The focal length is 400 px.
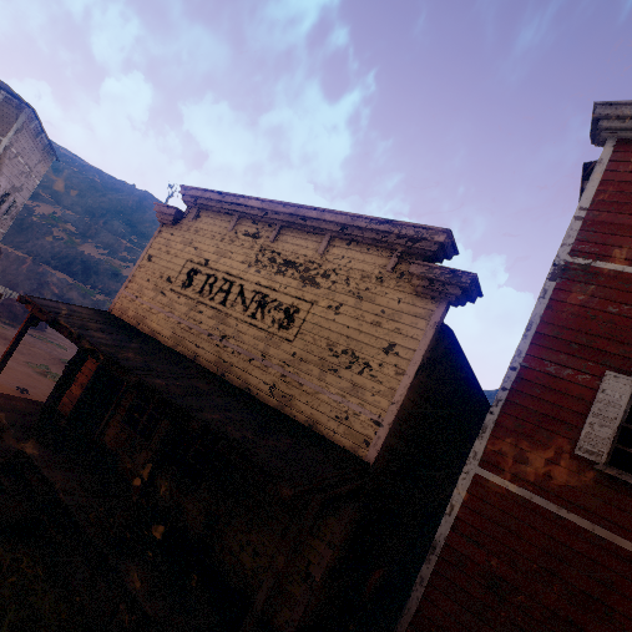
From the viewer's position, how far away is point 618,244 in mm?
6710

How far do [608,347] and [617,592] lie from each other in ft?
11.2

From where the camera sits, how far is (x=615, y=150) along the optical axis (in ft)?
24.3

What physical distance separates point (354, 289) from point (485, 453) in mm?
4161

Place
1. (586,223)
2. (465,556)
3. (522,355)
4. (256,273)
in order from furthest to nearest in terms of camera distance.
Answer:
(256,273) > (586,223) > (522,355) > (465,556)

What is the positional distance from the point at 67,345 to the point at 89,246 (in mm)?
23670

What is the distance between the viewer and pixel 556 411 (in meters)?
6.13

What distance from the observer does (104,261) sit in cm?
4476

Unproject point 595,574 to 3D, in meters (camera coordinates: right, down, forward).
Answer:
(3.75, 3.48, 5.14)

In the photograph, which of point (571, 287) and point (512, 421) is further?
point (571, 287)

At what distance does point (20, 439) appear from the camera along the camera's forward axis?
900 centimetres

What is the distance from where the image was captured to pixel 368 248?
29.6ft

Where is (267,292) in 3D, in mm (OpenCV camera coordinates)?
(-1210, -568, 9969)

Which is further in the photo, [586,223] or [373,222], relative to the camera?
[373,222]

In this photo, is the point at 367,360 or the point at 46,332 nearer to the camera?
the point at 367,360

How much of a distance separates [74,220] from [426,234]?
54.5m

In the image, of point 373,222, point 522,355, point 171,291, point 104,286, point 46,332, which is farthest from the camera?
point 104,286

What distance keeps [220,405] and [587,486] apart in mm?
6012

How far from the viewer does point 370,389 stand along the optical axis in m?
7.62

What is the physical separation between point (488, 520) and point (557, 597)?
1211 mm

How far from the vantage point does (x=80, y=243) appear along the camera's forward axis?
47002mm

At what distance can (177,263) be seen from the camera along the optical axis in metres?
12.2

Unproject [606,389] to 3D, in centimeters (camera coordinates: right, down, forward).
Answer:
(438, 112, 590)
